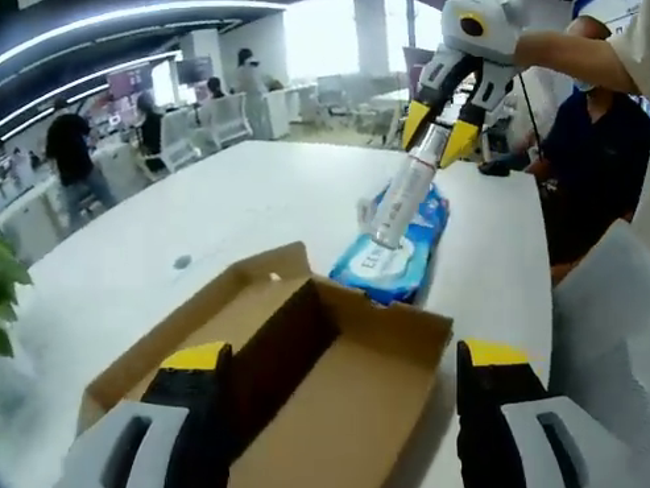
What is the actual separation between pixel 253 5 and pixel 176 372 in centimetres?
583.0

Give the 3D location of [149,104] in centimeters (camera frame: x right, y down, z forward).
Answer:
(-177.9, -131.9, 210.7)

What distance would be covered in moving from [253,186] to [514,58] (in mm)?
673

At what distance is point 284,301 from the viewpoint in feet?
0.871

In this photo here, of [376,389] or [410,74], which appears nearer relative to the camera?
[376,389]

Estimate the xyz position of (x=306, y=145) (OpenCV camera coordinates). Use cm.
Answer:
(-7.4, -37.1, 101.2)

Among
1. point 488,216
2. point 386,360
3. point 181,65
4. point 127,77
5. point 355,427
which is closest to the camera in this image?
point 355,427

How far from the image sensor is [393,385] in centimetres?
26.2

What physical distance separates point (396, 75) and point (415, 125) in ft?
15.583

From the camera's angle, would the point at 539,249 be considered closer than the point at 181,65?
Yes

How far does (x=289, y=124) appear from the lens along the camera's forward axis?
4672 mm

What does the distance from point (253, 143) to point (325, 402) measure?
1.123 metres

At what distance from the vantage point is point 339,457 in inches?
8.07

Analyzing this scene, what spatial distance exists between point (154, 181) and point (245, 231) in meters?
2.394

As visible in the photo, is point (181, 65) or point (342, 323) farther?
point (181, 65)

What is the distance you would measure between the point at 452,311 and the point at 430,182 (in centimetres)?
19.1

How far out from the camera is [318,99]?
4367 millimetres

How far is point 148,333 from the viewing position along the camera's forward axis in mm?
287

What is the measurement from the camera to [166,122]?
2065 mm

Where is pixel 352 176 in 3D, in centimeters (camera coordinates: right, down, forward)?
(7.2, -17.8, 71.5)

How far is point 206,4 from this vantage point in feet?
9.846

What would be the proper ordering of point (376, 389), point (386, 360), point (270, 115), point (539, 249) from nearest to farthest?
point (376, 389) < point (386, 360) < point (539, 249) < point (270, 115)

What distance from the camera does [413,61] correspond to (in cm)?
76.6
